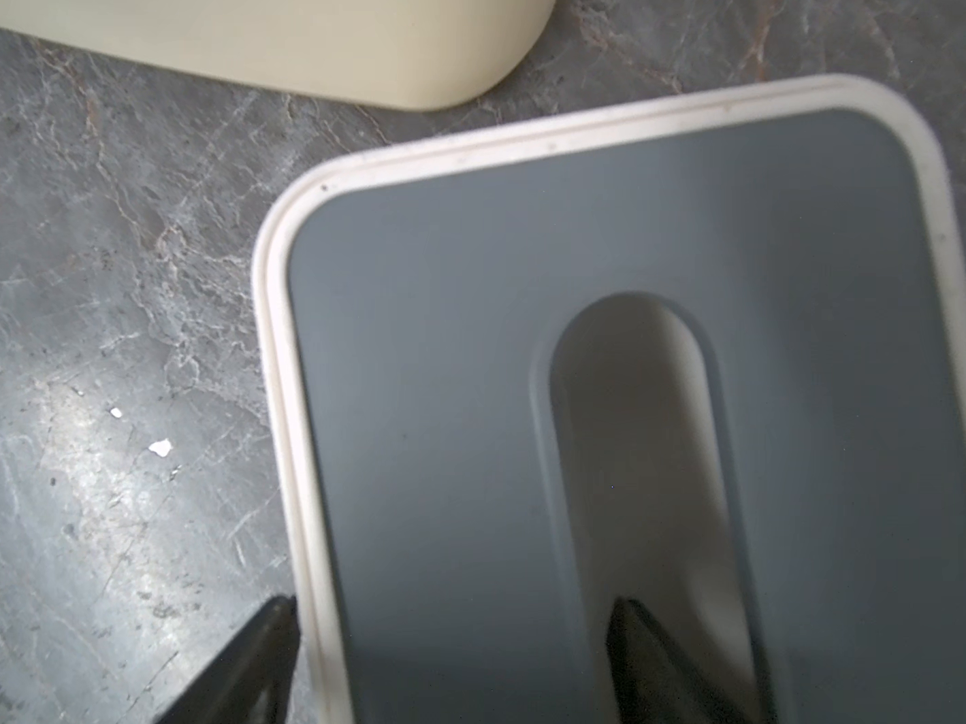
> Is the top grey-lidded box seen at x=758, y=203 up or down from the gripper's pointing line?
up
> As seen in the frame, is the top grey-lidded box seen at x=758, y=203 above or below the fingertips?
above
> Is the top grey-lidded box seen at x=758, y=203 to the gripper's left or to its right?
right
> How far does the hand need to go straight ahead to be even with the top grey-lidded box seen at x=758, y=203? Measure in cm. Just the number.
2.2
